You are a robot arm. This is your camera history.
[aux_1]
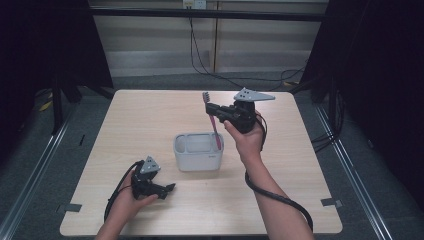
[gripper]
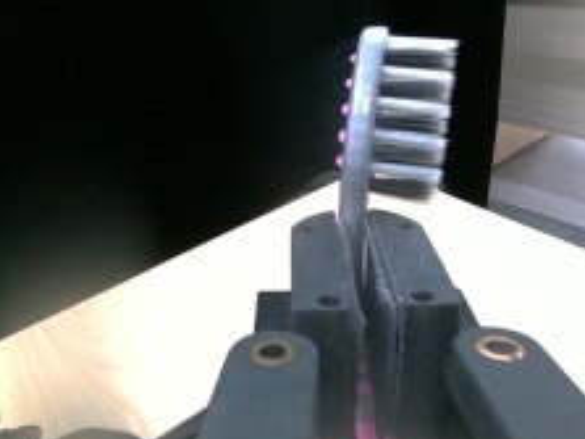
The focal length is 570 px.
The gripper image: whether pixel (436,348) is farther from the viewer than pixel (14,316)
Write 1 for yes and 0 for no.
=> 0
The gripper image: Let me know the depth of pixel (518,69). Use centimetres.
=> 160.4
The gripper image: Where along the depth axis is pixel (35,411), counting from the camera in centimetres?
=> 41.4
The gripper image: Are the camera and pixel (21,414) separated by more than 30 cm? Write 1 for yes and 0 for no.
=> 1
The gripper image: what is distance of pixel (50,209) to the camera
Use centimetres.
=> 91.2
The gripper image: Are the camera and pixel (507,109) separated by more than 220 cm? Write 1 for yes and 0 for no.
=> 0
